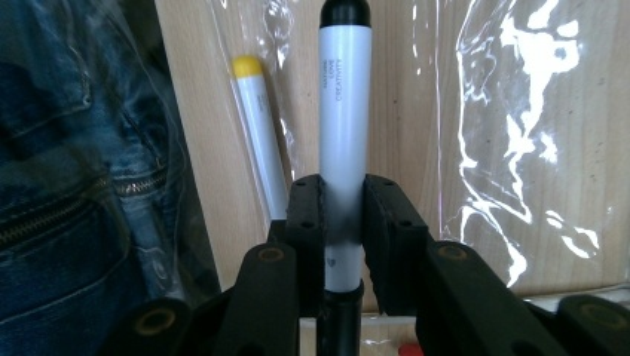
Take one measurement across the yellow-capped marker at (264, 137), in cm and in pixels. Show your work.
Actual size ≈ 1.4 cm
Endpoints: (249, 140), (276, 135)
Apparent size = √((276 - 249)² + (140 - 135)²) = 27 px
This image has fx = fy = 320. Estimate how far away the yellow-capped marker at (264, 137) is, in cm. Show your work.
Depth = focal length × actual size / apparent size = 320 × 1.4 / 27 = 16.6 cm
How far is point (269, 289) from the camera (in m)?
0.06
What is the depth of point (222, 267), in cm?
20.4
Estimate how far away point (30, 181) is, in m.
0.17
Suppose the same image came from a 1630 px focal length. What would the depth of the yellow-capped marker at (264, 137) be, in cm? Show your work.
Depth = focal length × actual size / apparent size = 1630 × 1.4 / 27 = 84.5 cm
